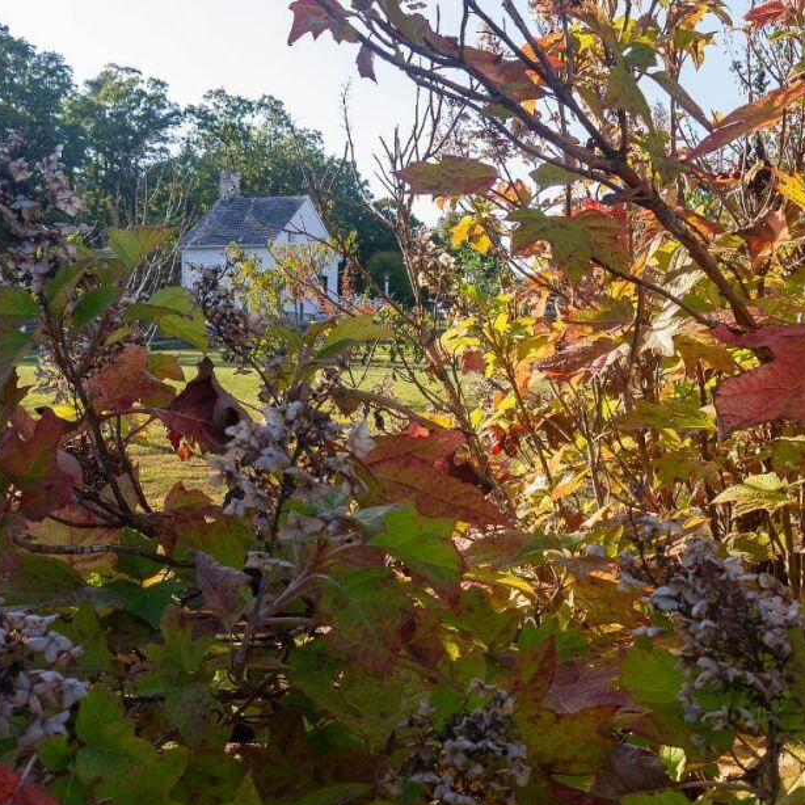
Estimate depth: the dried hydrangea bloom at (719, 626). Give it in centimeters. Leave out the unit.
112.1
